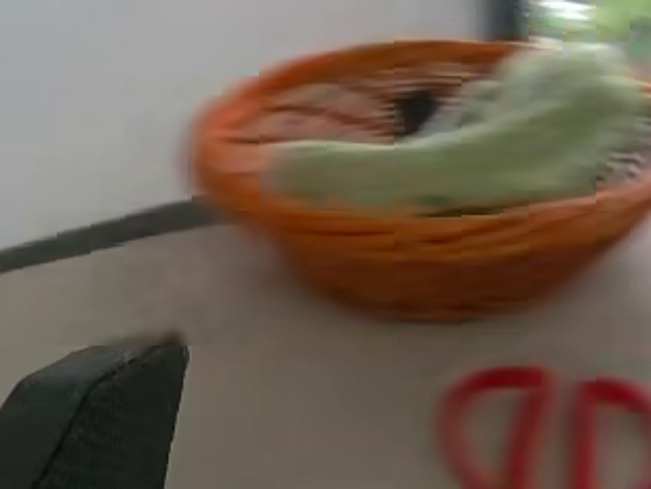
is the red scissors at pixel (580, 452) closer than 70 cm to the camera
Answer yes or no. Yes.
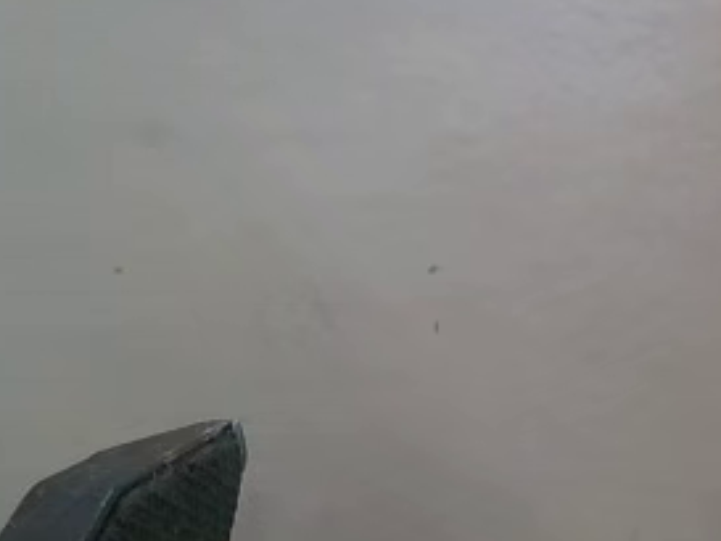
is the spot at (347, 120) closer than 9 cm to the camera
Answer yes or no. No.
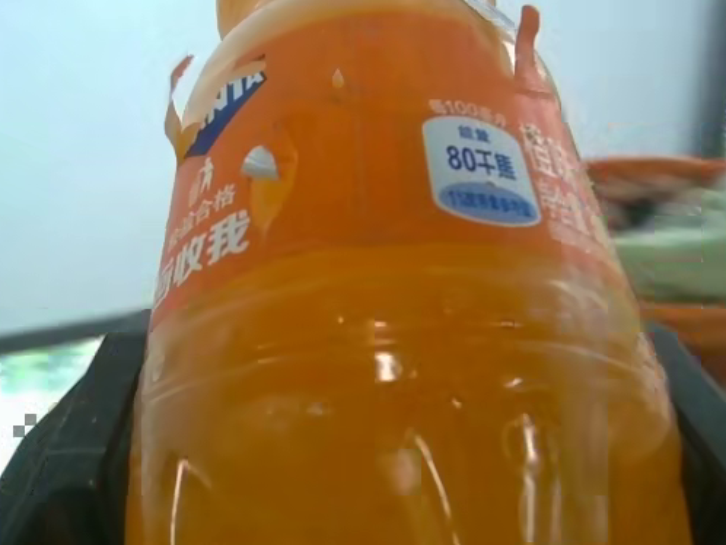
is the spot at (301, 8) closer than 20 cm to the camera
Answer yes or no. Yes.
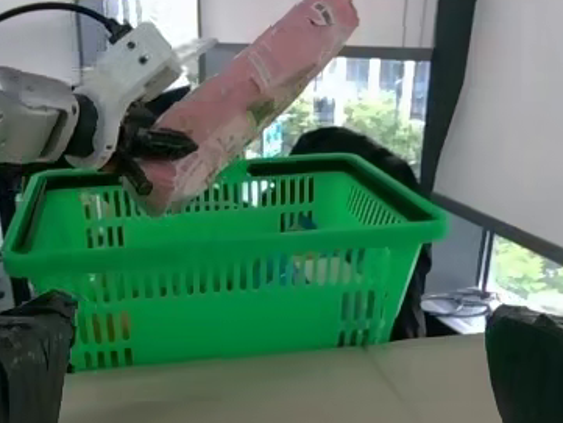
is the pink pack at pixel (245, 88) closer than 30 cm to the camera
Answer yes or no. No.
